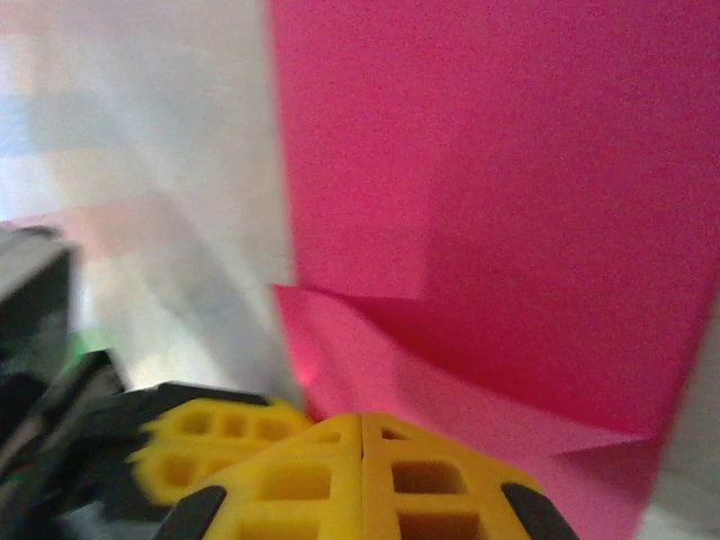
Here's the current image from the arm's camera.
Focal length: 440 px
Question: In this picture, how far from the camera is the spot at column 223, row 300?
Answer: roughly 17.8 centimeters

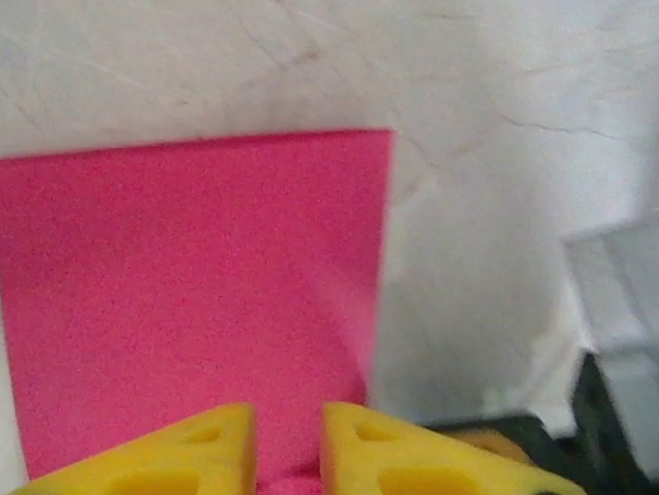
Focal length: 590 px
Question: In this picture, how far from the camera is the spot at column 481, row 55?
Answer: roughly 18.4 centimeters

